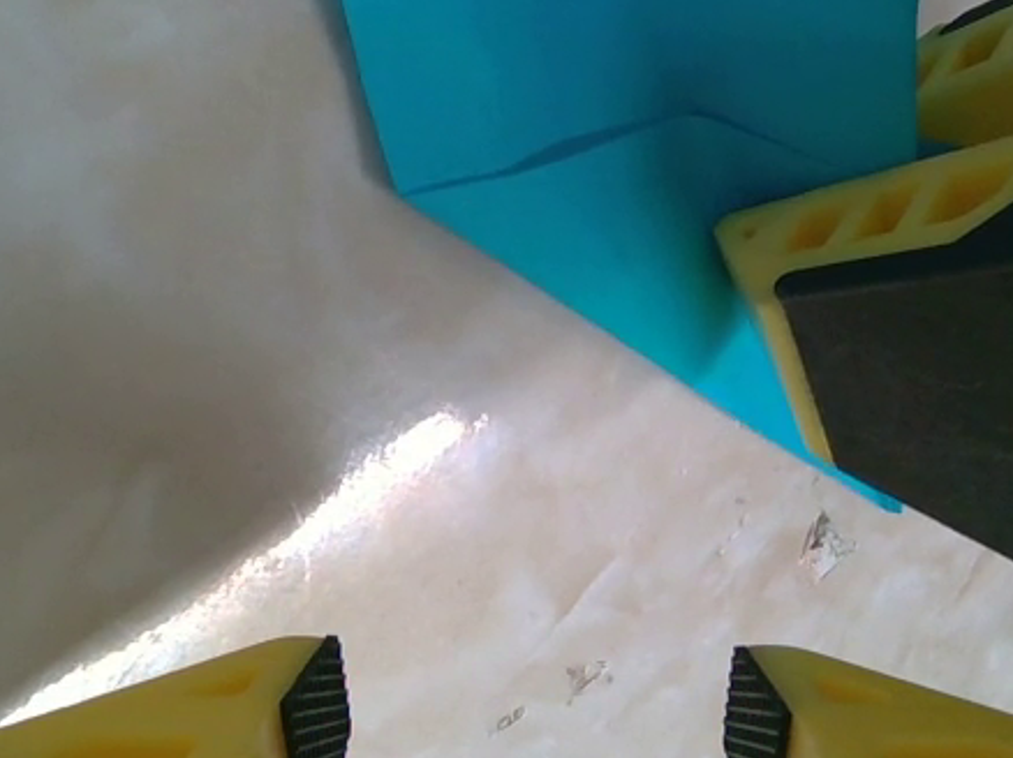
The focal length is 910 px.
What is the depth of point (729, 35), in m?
0.132
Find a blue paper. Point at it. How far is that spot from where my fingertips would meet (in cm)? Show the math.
Where the fingertips would meet: pixel (538, 686), depth: about 9.4 cm
Blue paper: pixel (630, 5), depth: about 13.6 cm
Forward = object depth - fingertip depth = 13.6 - 9.4 = 4.2 cm
Right of the fingertips: about 1.4 cm
Down from the fingertips: about -8.6 cm
Distance = sqrt(forward^2 + right^2 + down^2) = sqrt(4.2^2 + 1.4^2 + (-8.6)^2) = 9.7 cm
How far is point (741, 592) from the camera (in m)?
0.174
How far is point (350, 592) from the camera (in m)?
0.125
